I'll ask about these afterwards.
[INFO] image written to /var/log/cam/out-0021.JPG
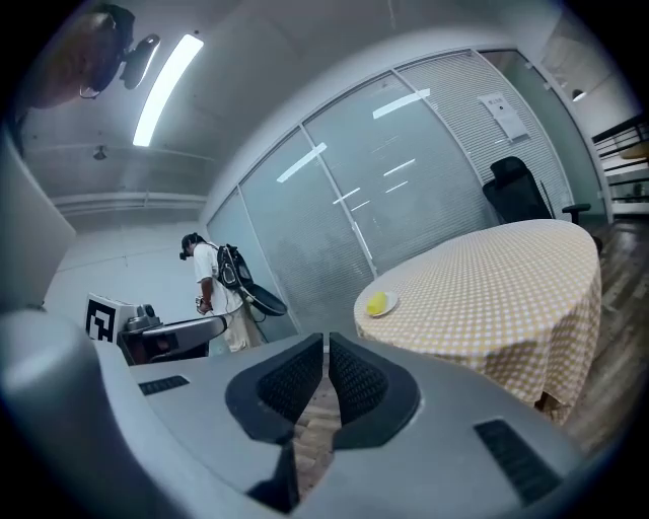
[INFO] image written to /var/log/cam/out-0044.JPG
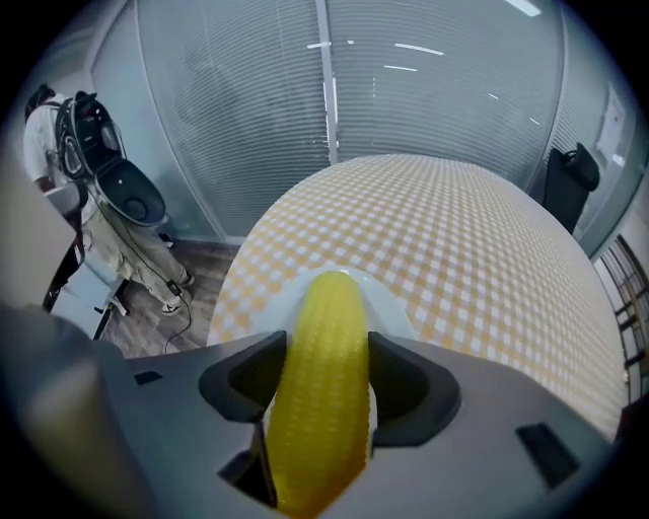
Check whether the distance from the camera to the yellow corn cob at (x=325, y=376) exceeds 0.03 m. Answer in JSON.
{"value": true}
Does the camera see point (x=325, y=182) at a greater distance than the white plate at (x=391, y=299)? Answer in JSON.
{"value": true}
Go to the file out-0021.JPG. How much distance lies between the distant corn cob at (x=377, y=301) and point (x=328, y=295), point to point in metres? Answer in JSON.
{"value_m": 1.02}
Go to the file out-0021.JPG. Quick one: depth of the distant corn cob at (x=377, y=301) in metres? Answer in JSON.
{"value_m": 0.49}
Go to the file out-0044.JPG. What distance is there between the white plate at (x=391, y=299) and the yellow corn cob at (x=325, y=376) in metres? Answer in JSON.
{"value_m": 0.08}
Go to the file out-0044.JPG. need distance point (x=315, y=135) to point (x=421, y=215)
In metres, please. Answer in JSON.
{"value_m": 0.63}
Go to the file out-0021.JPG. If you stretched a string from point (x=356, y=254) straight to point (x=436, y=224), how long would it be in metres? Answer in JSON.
{"value_m": 0.68}
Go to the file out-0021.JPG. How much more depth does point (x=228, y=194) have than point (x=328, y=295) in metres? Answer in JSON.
{"value_m": 0.31}
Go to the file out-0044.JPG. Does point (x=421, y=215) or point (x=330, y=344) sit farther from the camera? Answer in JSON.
{"value": "point (x=421, y=215)"}
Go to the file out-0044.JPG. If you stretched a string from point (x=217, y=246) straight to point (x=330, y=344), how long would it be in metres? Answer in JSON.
{"value_m": 1.79}
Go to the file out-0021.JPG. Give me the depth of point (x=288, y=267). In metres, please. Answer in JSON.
{"value_m": 1.61}
